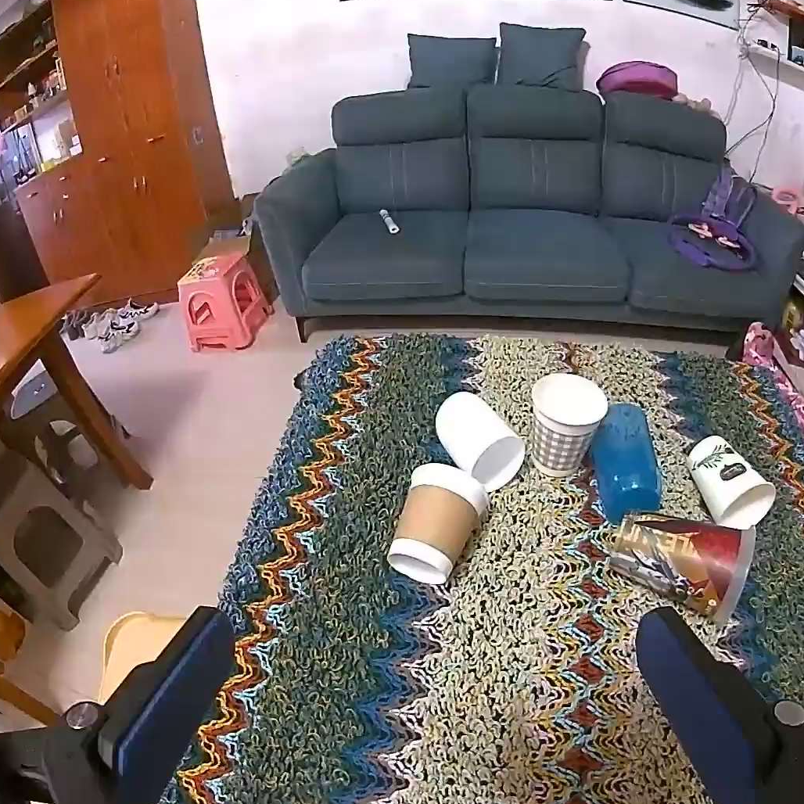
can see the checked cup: 1.
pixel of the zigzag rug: (352,734)
